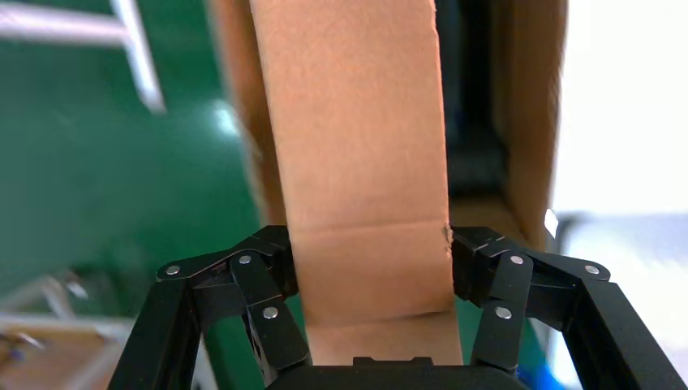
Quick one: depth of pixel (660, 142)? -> Pixel (660, 142) is at a depth of 46.8 centimeters.
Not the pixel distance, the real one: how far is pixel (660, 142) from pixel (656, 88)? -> The vector from pixel (660, 142) to pixel (656, 88) has a length of 7.3 centimeters.
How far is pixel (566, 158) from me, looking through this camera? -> Relative to the camera, pixel (566, 158) sits at a depth of 50.2 centimeters.
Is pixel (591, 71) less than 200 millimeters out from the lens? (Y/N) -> N
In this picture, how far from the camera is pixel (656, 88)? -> Looking through the camera, pixel (656, 88) is about 44.6 centimeters away.
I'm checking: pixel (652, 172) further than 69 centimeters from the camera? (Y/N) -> N
